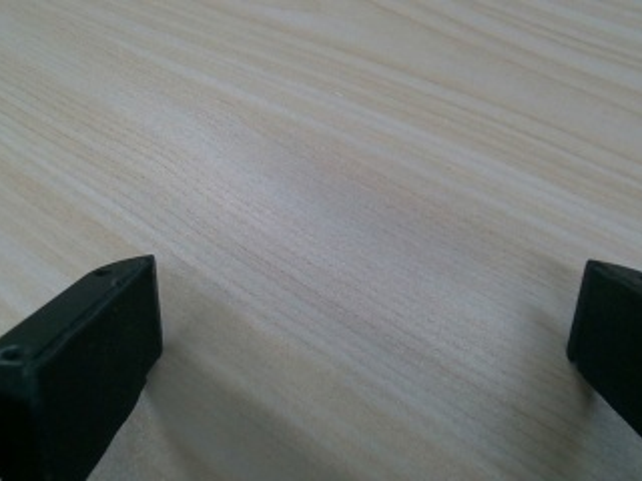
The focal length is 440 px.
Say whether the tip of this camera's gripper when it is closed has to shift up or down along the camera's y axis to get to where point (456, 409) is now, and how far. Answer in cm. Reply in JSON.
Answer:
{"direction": "down", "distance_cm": 3.0}

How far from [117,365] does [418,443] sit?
62mm

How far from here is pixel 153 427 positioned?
0.09 m

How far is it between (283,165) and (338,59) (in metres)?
0.04

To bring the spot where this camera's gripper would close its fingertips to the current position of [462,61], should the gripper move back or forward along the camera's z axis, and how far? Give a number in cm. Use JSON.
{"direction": "forward", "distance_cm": 2.8}

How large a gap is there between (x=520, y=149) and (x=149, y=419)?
4.67 inches

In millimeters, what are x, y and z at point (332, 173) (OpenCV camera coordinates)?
(3, -19, 122)

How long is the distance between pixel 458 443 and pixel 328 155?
0.08 m

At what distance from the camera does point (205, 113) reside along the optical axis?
0.13 m

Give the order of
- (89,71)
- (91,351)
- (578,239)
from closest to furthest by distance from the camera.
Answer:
(91,351) < (578,239) < (89,71)

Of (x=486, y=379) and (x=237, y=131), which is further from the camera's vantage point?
(x=237, y=131)

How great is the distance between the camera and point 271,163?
0.12 metres

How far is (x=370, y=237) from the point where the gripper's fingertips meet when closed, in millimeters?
8

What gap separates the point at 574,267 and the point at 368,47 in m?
0.09

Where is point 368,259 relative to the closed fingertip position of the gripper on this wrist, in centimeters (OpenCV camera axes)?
(0.3, -0.2, -0.2)

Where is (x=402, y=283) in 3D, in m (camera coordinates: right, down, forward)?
(0.020, 0.011, 0.107)

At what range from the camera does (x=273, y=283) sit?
0.11 meters

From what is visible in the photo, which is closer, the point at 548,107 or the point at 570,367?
the point at 570,367

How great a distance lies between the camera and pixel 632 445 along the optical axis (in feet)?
0.30

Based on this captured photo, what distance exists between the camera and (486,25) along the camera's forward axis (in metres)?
0.15

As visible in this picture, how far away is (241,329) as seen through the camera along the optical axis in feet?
0.34

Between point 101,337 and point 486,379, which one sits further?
point 486,379

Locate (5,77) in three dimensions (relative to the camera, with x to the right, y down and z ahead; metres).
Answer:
(-0.102, -0.053, 0.140)

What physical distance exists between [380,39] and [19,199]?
0.12 m

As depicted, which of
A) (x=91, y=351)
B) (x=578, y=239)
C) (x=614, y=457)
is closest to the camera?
(x=91, y=351)

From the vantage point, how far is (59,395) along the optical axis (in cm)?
5.4

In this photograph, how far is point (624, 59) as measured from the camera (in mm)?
140
